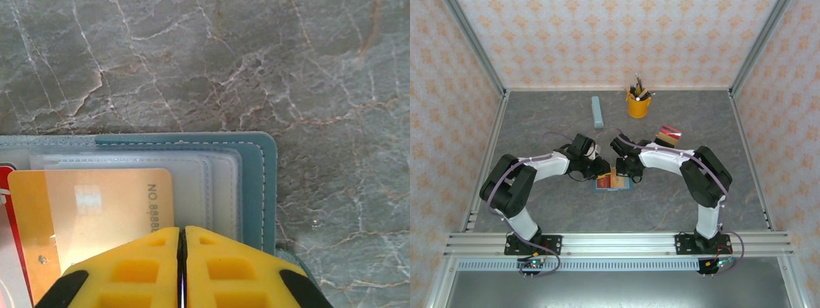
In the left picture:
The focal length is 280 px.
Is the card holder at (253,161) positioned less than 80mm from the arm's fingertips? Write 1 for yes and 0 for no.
1
